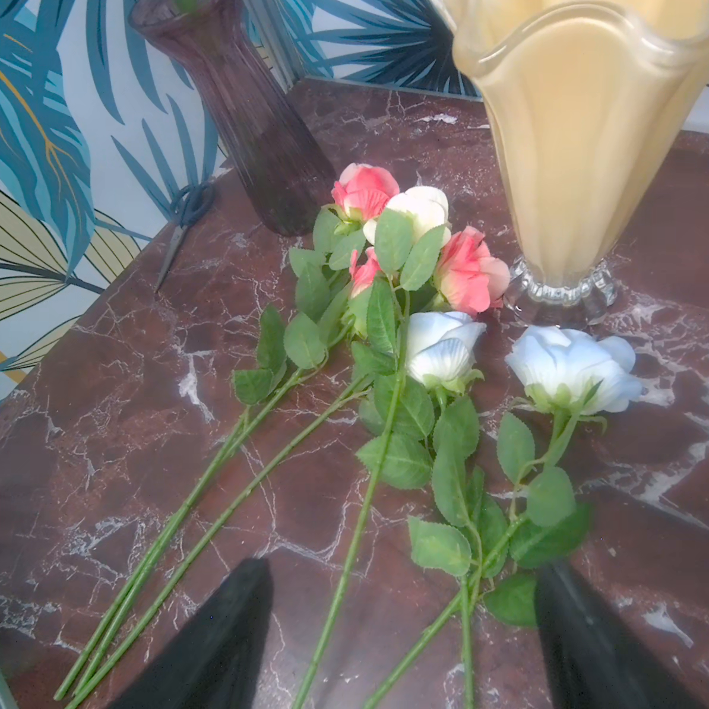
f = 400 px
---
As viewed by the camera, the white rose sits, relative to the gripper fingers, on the right.
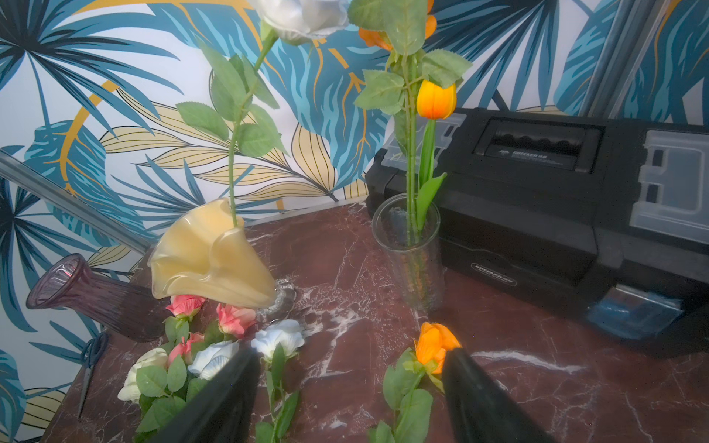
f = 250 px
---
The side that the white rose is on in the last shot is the left.
